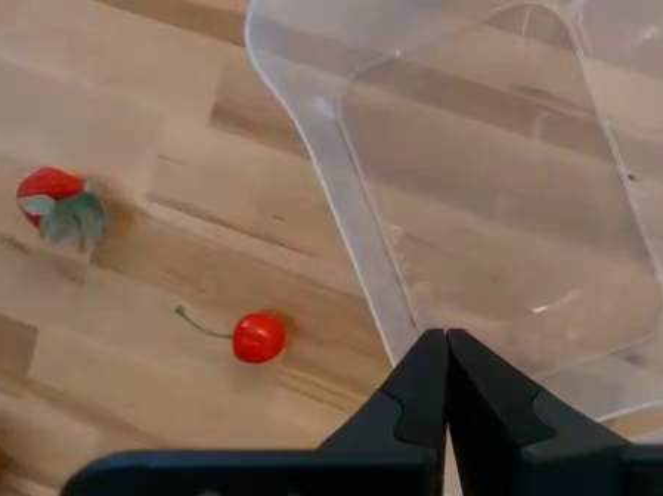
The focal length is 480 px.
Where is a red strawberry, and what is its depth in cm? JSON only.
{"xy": [58, 200], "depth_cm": 23.9}
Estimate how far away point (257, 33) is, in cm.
25.0
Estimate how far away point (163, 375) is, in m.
0.268
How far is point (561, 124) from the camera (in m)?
0.247
